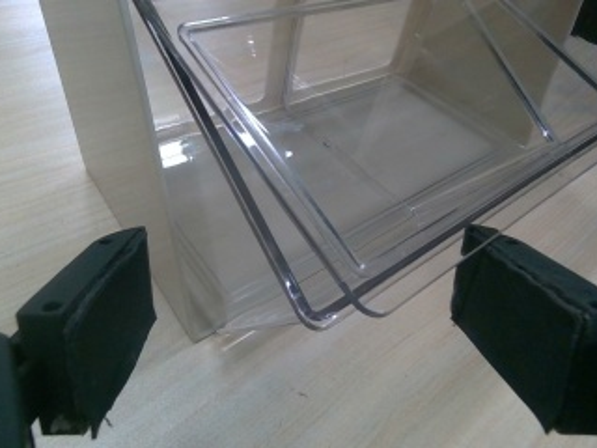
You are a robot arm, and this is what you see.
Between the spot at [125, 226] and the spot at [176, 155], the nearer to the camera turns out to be the spot at [125, 226].
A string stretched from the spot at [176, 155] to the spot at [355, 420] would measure 16.7 centimeters.
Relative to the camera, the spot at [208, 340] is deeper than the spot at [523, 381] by 8.2 centimeters.
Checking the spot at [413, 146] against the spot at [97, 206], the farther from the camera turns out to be the spot at [413, 146].
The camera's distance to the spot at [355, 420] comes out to 15.1 centimeters.
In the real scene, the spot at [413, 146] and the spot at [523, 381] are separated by 21.7 centimeters, point to point.
